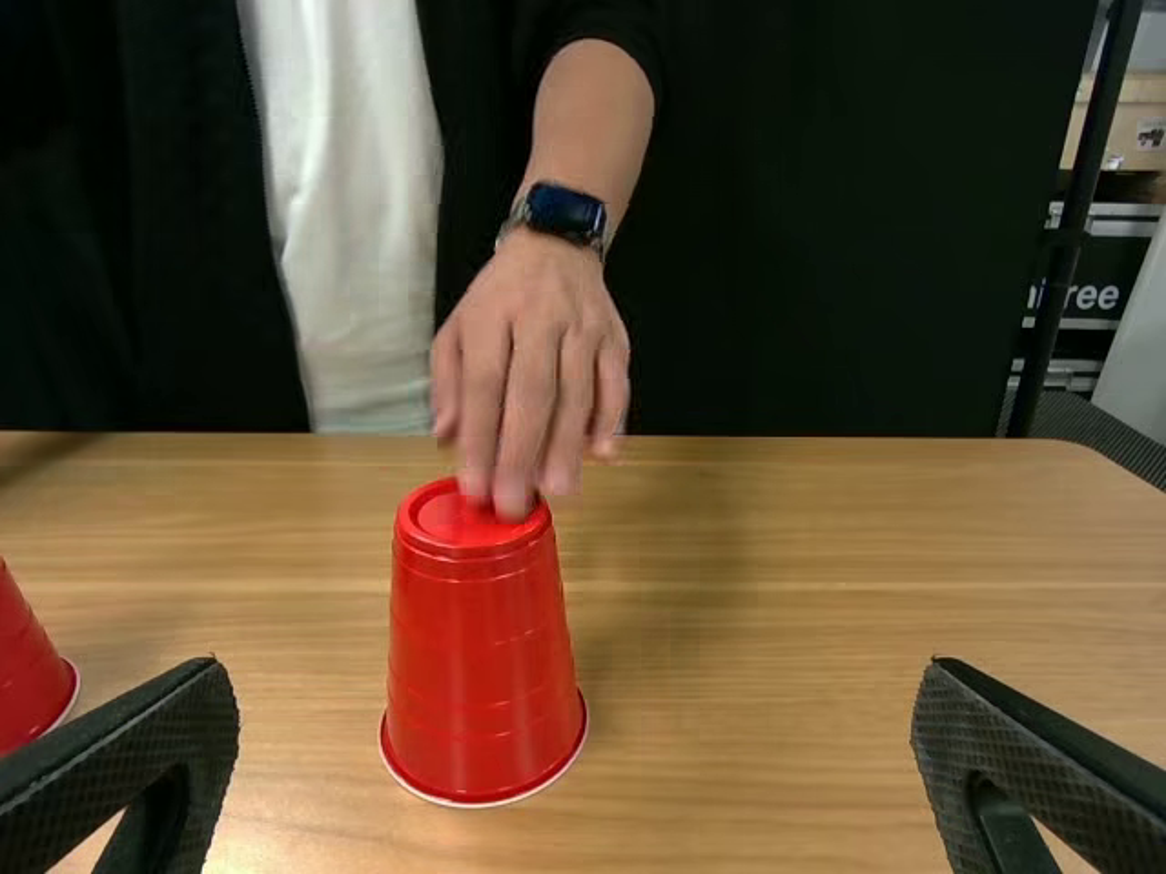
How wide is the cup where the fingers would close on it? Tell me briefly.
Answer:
Around 0.076 meters across.
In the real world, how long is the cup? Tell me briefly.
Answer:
I make the cup about 0.124 meters.
